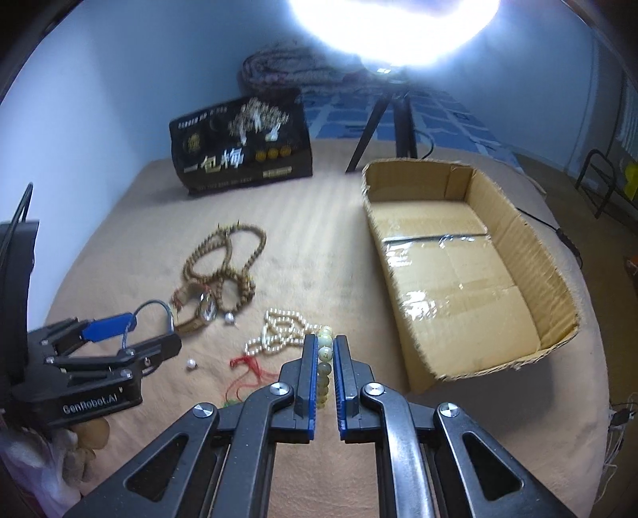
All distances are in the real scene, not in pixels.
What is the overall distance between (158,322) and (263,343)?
0.143 meters

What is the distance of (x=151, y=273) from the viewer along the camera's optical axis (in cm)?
28.7

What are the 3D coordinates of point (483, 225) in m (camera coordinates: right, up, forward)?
(0.216, 0.069, 0.271)

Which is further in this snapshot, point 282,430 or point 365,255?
point 365,255

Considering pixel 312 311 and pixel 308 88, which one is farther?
pixel 308 88

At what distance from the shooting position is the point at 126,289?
275 mm

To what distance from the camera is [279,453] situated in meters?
0.156

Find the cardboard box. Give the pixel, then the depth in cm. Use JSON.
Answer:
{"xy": [458, 274], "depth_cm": 23.4}

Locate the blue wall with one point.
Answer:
(119, 80)

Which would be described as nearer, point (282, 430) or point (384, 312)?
point (282, 430)

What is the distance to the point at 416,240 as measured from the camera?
0.266 m

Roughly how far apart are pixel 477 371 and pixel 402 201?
0.236 metres

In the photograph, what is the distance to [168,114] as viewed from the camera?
1.737 feet

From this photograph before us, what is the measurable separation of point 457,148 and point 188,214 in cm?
58.3

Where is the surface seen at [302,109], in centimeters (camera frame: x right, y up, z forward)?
(-2.9, 25.1, 30.6)

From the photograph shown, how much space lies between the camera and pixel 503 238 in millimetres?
234

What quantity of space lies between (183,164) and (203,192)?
7.1 cm

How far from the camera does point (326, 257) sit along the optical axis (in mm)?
271

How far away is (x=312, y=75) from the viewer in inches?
30.24
